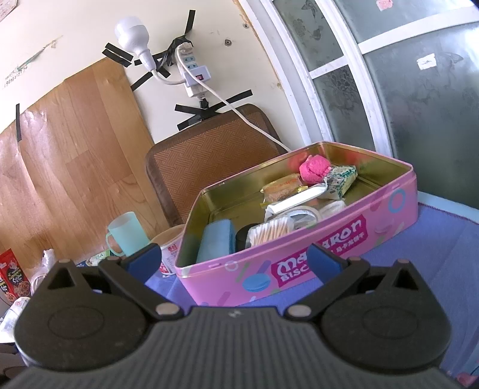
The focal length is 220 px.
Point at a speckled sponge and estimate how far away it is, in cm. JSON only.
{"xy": [341, 176], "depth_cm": 36.0}
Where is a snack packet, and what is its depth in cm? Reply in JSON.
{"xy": [283, 186], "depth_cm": 43.4}
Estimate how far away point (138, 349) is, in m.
0.04
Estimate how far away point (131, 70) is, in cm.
51.9
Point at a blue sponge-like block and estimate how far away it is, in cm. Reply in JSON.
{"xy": [215, 241], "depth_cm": 31.1}
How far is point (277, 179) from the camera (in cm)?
51.6
